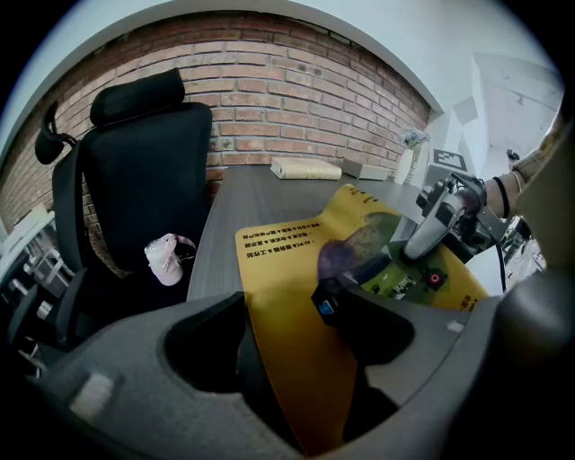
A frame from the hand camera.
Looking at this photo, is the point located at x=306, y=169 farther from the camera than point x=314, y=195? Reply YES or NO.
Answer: YES
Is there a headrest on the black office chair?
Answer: Yes, there is.
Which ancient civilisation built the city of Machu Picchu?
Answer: The Inca
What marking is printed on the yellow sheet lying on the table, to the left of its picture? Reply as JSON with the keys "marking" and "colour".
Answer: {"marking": "lines of text", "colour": "black"}
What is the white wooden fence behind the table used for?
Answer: There's no white wooden fence behind the table; what stands there is a brick wall.
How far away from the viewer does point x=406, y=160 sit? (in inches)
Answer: 22.9
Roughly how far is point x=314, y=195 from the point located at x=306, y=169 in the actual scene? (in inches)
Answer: 5.6
